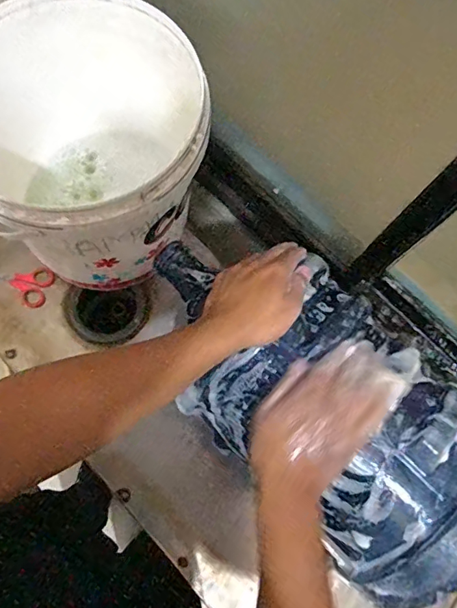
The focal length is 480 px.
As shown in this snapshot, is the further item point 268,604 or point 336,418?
point 336,418

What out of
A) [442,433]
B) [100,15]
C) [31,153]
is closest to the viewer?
[442,433]

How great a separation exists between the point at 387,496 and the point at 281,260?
0.853 feet

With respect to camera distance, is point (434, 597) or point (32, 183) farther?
point (32, 183)

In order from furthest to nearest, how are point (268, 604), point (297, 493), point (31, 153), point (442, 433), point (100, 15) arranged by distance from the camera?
point (31, 153) → point (100, 15) → point (442, 433) → point (297, 493) → point (268, 604)

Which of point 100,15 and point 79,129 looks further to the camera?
point 79,129

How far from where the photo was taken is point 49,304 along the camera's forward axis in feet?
2.485

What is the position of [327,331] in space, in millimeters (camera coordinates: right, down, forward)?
(103, 29, 523)

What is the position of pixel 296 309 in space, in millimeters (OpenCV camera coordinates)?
(67, 5, 494)

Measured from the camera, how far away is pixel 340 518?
515 mm

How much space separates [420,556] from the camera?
1.600ft

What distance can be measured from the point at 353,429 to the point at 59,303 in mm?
500

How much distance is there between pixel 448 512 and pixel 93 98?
0.689m

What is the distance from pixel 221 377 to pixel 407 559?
0.828ft

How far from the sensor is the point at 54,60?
24.52 inches

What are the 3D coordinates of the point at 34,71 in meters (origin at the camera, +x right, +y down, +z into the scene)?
(-0.260, -0.311, 0.616)

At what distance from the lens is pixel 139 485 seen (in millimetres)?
700

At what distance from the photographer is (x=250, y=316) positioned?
1.549 ft

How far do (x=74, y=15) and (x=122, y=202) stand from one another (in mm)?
277

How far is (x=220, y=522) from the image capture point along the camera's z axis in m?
0.704

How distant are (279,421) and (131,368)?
150 millimetres

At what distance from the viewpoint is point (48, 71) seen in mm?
630

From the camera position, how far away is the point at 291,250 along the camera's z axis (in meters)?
0.555
